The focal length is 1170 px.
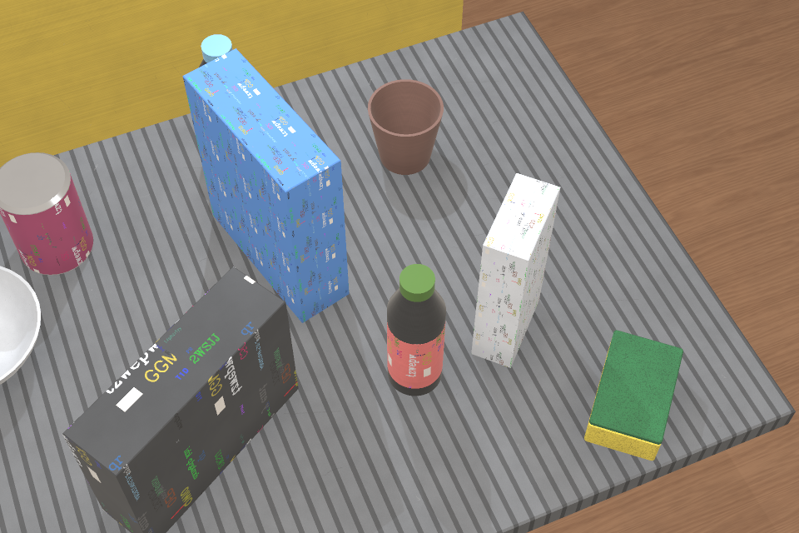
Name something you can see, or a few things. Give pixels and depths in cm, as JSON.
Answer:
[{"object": "can", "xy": [44, 213], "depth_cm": 109.1}, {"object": "bottle", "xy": [415, 332], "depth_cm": 100.5}]

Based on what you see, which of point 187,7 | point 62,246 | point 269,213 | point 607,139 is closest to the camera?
point 269,213

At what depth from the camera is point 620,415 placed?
3.421 feet

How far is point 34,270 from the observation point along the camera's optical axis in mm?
1169

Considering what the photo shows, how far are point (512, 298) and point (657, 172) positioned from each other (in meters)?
1.197

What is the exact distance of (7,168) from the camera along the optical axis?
1.110 metres

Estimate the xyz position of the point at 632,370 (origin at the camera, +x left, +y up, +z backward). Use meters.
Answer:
(-0.213, -0.095, -1.069)

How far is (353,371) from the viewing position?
1.113m

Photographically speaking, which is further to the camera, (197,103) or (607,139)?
(607,139)

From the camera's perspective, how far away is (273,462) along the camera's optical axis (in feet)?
3.481

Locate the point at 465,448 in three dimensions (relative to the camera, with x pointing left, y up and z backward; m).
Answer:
(-0.060, -0.166, -1.069)

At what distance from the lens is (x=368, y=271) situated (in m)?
1.177

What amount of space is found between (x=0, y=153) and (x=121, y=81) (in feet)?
0.590

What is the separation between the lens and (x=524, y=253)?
967mm

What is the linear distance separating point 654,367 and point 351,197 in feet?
1.196

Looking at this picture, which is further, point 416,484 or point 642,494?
point 642,494

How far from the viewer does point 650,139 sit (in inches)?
85.93

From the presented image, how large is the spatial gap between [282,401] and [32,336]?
24.7 cm
